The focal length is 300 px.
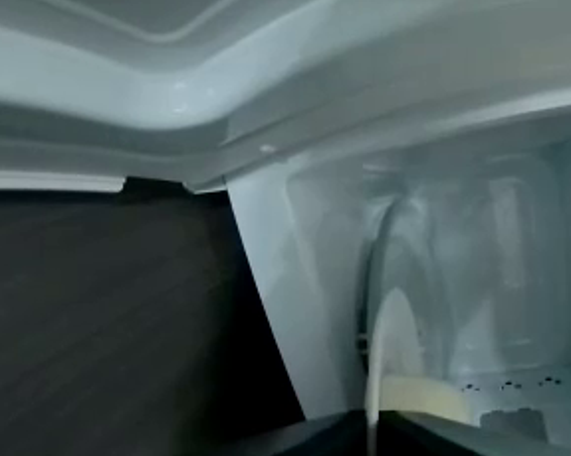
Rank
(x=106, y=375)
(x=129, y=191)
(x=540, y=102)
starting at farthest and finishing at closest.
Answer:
(x=129, y=191), (x=106, y=375), (x=540, y=102)

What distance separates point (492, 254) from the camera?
11.87 inches

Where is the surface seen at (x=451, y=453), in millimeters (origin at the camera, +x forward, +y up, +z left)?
(57, -60, -41)

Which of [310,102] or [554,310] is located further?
[554,310]

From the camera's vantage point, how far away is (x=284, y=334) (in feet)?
0.450

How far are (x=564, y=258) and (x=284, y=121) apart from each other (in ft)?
1.161

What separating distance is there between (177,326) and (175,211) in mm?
49

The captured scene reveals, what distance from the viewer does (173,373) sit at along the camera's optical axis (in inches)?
4.51

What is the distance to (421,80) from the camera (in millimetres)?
67

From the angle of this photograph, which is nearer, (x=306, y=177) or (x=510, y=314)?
(x=306, y=177)

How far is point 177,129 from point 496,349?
1.359ft

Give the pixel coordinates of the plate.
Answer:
[383,359]

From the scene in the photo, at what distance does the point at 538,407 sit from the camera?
0.214 metres

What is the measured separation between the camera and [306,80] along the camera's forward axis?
0.215 feet

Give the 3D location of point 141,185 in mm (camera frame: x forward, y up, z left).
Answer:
(124, 18, 59)

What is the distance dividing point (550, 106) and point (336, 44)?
73 millimetres

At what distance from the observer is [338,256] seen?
15.3 centimetres

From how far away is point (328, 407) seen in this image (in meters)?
0.134
